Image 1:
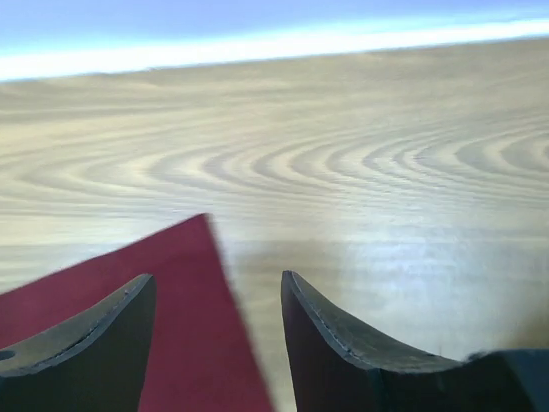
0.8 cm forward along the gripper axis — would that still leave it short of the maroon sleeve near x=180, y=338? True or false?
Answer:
true
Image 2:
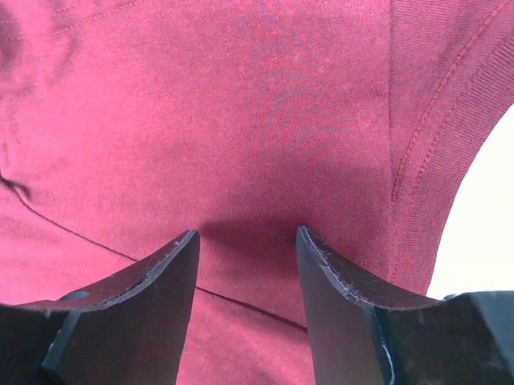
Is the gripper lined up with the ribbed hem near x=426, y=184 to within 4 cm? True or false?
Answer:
false
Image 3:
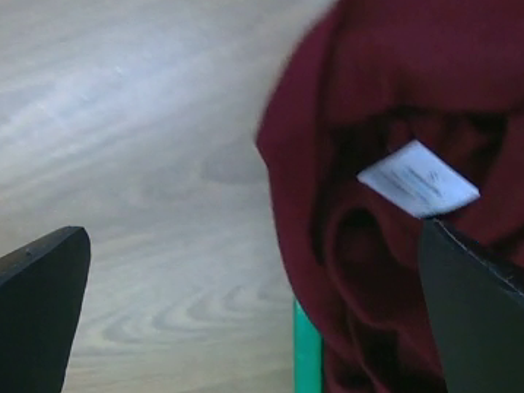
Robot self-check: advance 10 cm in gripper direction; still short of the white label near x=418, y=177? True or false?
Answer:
false
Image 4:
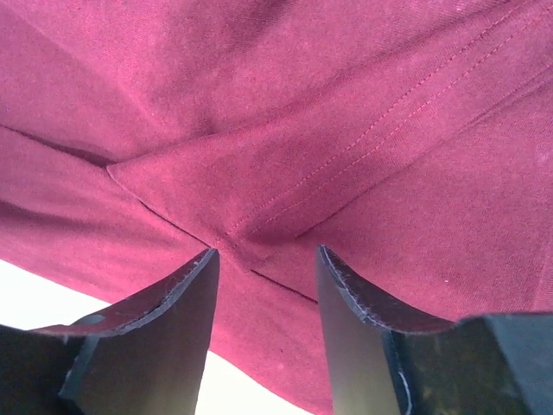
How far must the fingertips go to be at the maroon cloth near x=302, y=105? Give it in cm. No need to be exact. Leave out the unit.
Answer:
7
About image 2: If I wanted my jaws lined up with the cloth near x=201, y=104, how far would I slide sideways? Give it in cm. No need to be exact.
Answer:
left: 2
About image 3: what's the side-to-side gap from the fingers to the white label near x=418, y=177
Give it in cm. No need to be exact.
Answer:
right: 6
